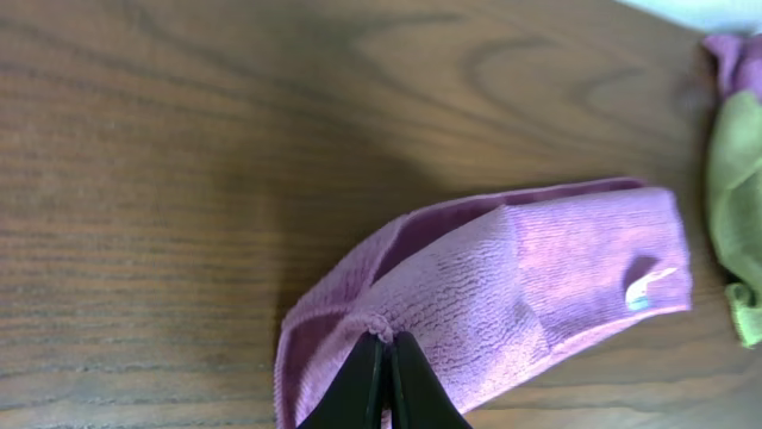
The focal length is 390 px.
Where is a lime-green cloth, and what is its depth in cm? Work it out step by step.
Location: (734, 176)
Opposite edges: (734, 94), (734, 319)
Apparent size = 319 - 94 = 225 px
Actual size: about 22.0 cm
Distance from the camera = focal length * actual size / apparent size = 390 * 22.0 / 225 = 38.1 cm
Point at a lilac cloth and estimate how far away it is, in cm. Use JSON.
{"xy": [495, 273], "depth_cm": 17.5}
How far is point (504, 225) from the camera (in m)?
0.203
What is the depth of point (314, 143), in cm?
20.6
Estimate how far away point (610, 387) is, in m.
0.272
